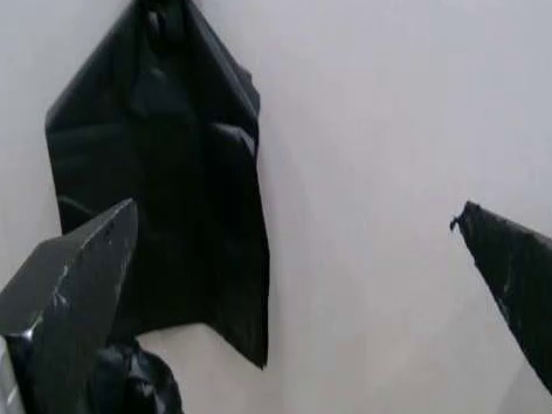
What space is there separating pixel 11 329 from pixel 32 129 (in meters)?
0.537

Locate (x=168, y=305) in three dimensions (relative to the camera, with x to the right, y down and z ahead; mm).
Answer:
(-157, 108, 549)

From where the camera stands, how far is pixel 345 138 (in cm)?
50.6

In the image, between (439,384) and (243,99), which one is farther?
(439,384)

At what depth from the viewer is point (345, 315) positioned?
0.560m

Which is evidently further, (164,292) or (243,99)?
(164,292)

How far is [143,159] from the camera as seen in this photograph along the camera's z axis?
48.6 centimetres

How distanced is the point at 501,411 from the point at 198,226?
1.651 ft

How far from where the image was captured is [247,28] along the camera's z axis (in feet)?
1.569

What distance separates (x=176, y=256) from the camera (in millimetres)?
530

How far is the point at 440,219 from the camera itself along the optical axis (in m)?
0.527

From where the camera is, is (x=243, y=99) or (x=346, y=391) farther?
(x=346, y=391)

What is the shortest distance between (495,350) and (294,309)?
0.299m

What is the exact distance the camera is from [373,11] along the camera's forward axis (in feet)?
1.547

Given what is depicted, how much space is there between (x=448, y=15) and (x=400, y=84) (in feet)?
0.266

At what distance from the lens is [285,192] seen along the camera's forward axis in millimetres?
524

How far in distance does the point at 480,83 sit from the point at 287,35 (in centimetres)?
24.8

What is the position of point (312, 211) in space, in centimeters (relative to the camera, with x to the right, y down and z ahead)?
(5.0, 0.4, 52.8)

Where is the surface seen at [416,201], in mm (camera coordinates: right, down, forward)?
(190, -5, 523)

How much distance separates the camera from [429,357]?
1.879 feet

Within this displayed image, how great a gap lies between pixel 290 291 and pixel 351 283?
0.287 feet
